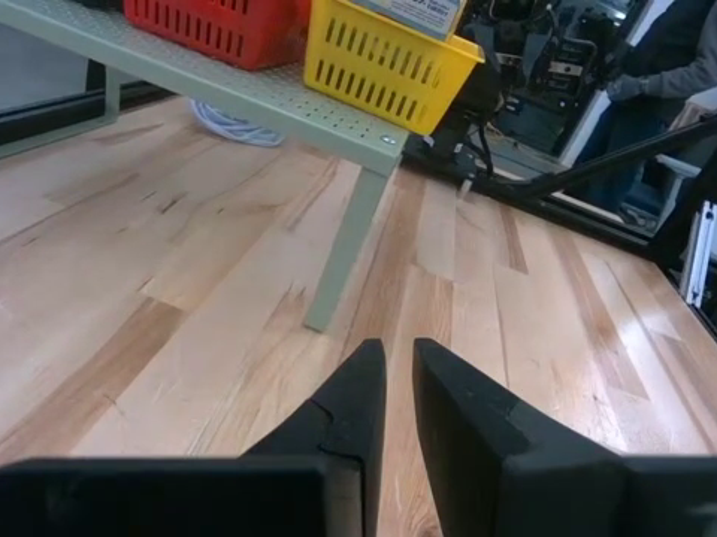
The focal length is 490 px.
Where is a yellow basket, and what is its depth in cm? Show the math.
Location: (380, 66)
Edge pixels: (308, 43), (457, 91)
Span in pixels = √((457 − 308)² + (91 − 43)²) = 157 px
Physical span ≈ 9.7 cm
Distance = focal length × physical span ÷ span in pixels = 490 × 9.7 ÷ 157 = 30.3 cm
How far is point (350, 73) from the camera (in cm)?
30.4
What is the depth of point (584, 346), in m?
0.439
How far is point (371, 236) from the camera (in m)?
0.486
